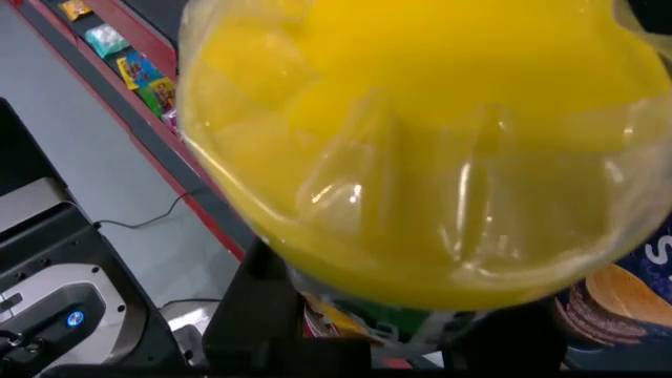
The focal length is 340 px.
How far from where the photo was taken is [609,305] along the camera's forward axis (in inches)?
7.24

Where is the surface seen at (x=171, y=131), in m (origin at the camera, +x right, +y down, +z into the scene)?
(-0.397, -0.145, 0.861)

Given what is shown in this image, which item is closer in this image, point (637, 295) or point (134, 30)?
point (637, 295)

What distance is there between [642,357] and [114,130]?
165.9 cm

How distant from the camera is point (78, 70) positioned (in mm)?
1507

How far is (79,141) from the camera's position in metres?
1.415

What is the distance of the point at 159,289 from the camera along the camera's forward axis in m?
1.151

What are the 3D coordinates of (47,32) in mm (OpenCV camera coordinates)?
(-1305, -730, 1602)

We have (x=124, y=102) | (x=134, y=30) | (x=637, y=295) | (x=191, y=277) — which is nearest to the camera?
(x=637, y=295)

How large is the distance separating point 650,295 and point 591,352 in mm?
76

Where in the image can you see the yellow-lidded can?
[421,137]

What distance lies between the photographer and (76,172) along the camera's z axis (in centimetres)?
135.6

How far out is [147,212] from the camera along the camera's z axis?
4.166 feet

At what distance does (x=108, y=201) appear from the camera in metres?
1.302

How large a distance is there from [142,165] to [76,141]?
0.328 metres

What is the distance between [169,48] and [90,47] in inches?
32.05

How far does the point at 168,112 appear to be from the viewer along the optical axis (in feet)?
2.878

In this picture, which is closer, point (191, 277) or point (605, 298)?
point (605, 298)
